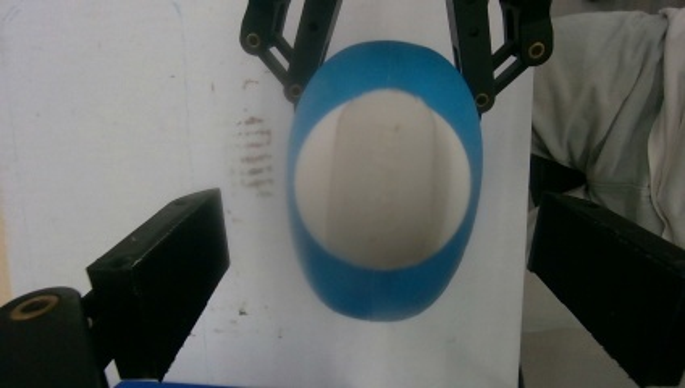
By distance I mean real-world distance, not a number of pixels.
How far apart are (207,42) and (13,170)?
233mm

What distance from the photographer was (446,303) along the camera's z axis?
315 mm

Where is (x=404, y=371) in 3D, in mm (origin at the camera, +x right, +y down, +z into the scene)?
(58, 165, 326)

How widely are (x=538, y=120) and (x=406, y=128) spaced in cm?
43.8

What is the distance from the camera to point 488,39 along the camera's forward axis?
115 millimetres

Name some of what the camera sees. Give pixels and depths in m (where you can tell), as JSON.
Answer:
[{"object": "white cap", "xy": [383, 189], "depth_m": 0.065}, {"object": "blue bottle", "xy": [380, 291]}]

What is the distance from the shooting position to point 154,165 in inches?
12.84

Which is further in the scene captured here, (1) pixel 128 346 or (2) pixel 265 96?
(2) pixel 265 96

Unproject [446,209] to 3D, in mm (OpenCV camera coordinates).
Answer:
(20, 3, 68)

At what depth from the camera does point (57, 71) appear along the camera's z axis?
1.064ft

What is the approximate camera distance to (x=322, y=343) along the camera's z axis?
0.330m

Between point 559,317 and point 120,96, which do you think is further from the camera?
point 559,317

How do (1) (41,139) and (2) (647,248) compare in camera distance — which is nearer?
(2) (647,248)

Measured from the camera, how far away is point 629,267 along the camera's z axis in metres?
0.067

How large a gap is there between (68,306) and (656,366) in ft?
0.341

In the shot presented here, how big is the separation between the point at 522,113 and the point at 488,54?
7.91 inches

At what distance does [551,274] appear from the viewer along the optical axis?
0.296 feet

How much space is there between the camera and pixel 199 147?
12.60 inches
